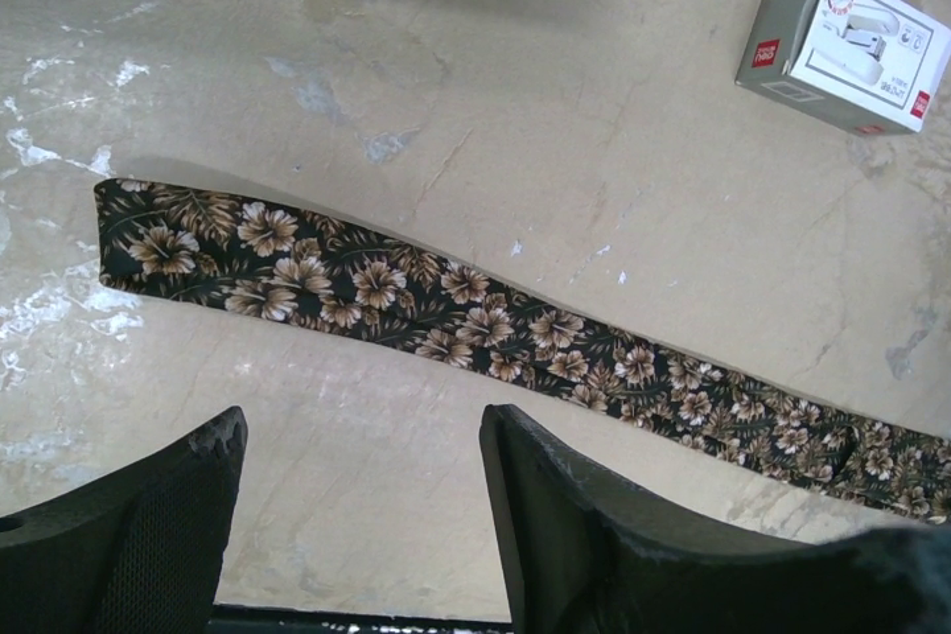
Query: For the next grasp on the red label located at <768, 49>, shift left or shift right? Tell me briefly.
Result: Right!
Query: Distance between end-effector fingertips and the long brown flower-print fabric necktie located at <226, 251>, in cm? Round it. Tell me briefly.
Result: That's about 13 cm.
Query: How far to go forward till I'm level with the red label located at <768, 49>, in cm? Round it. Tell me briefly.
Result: 22 cm from the fingertips.
